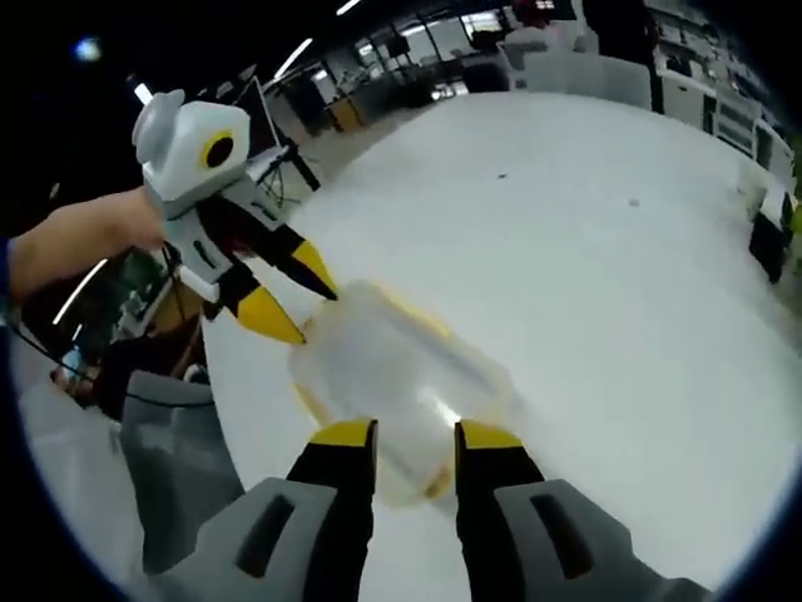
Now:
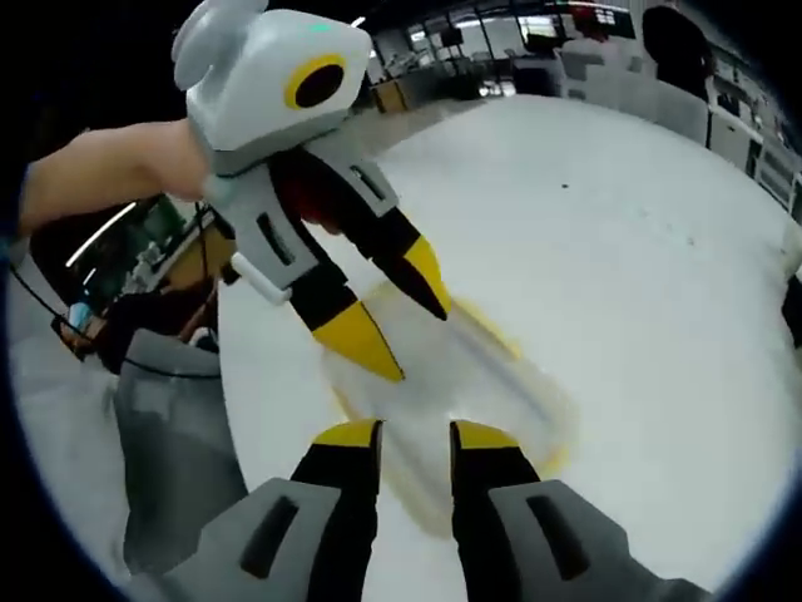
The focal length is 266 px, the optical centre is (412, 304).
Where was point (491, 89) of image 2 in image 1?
[443, 92]
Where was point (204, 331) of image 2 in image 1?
[195, 368]
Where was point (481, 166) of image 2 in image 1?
[428, 170]
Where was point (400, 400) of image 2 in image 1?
[370, 398]
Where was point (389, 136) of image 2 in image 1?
[345, 154]
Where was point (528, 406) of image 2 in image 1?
[487, 386]
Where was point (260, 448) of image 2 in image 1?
[255, 464]
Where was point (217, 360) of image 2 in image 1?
[209, 389]
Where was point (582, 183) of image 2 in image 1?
[525, 170]
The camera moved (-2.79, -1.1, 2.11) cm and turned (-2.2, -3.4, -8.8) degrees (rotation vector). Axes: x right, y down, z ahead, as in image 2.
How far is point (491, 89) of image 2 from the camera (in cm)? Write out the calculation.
Match in image 1: (443, 92)
Lens distortion: too large to triangulate
Depth by eye ≈ 332.9 cm
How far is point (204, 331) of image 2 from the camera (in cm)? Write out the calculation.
Match in image 1: (195, 368)
Lens distortion: too large to triangulate
Depth by eye ≈ 55.5 cm
